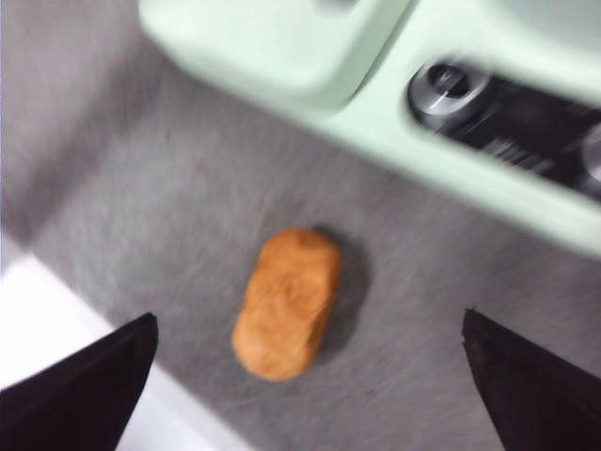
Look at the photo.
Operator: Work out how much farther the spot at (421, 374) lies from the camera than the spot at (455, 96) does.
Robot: approx. 0.045 m
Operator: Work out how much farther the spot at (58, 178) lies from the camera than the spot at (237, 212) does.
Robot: approx. 0.073 m
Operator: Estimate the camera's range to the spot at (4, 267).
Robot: approx. 0.397 m
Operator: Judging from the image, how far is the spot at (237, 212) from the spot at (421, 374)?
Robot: approx. 0.169 m
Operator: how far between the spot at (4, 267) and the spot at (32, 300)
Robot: approx. 0.051 m
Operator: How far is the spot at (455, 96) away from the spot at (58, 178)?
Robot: approx. 0.351 m
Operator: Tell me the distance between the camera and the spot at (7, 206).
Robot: approx. 0.410 m
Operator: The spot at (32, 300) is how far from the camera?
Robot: approx. 0.377 m
